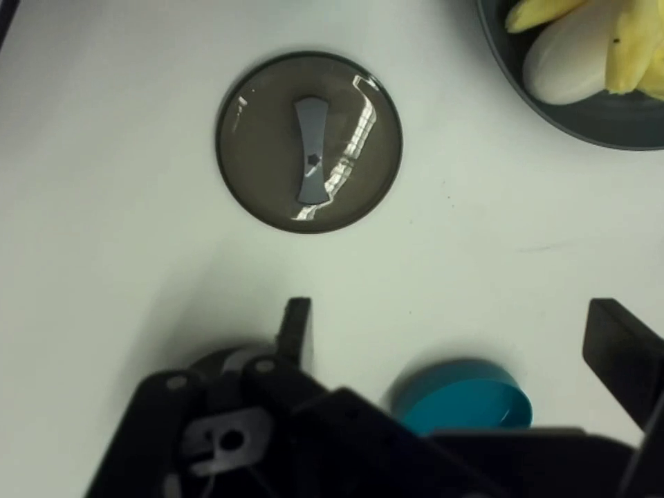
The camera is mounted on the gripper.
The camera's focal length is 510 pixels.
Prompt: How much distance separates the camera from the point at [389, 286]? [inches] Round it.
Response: It's about 15 inches away.

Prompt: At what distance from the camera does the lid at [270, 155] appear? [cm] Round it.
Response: About 31 centimeters.

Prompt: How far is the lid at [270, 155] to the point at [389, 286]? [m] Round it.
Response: Approximately 0.13 meters.

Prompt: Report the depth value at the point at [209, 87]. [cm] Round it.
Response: I'd say 29 centimeters.

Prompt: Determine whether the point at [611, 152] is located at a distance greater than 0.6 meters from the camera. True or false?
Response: False

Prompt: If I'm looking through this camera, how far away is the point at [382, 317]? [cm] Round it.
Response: Its depth is about 38 centimeters.

